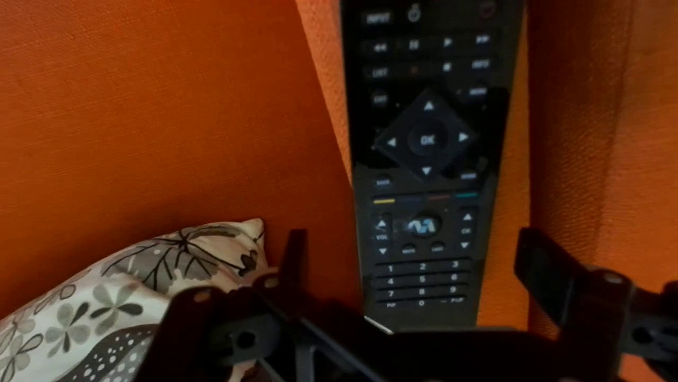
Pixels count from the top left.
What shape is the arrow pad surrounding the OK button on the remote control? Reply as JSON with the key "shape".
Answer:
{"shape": "diamond"}
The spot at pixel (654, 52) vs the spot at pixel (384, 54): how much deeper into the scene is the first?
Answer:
3.0 centimeters.
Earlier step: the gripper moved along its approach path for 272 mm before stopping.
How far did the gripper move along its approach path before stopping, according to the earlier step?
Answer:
The gripper moved 272 mm before stopping.
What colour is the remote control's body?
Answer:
Glossy black
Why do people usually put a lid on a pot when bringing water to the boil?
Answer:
A lid keeps the heat in, so the water boils sooner.
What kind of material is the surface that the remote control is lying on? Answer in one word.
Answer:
Fabric
